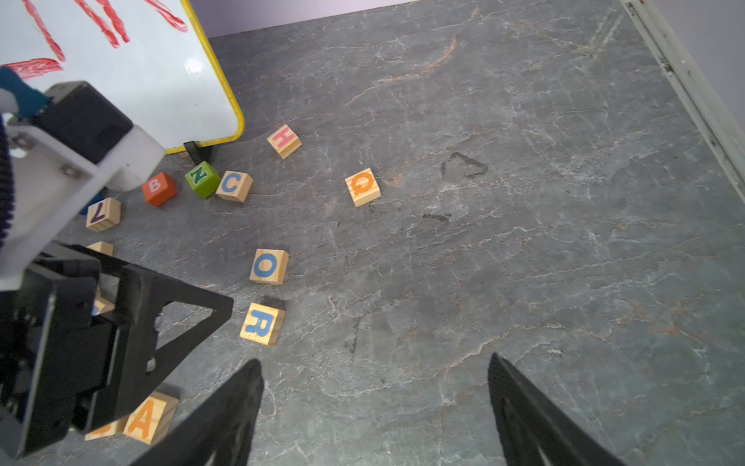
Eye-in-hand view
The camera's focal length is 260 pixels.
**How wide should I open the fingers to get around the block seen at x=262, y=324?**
33 mm

